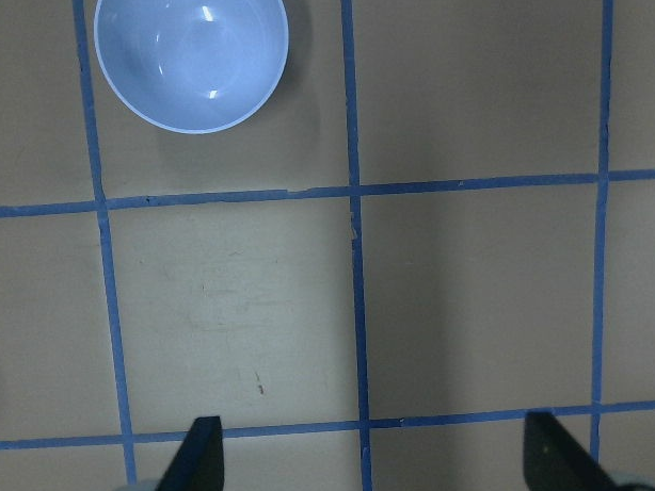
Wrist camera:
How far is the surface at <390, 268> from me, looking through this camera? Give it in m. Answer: Approximately 0.485 m.
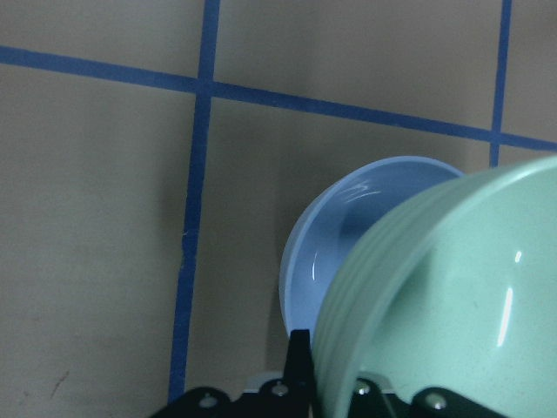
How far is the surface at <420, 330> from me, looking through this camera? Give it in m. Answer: Approximately 0.169 m.
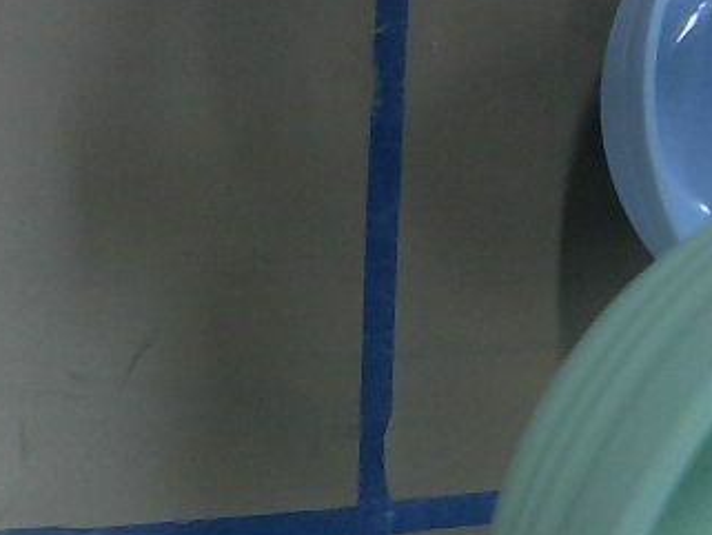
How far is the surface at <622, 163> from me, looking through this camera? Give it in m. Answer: Approximately 0.272 m.
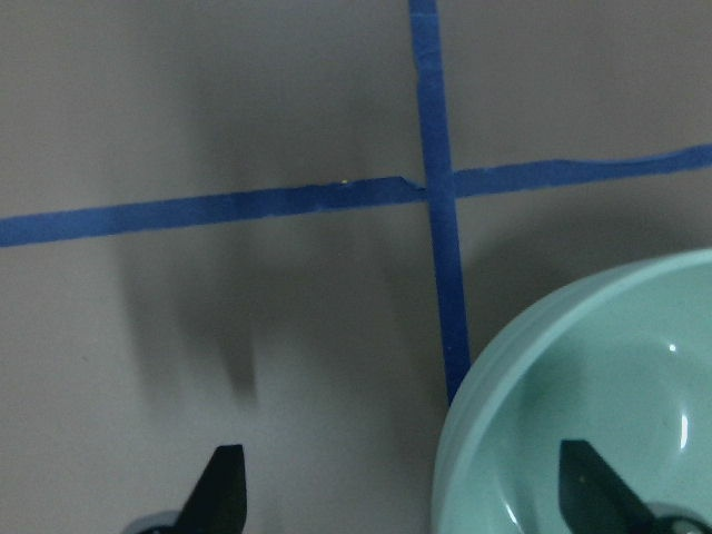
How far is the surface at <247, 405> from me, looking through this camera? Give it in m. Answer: Approximately 0.186 m.
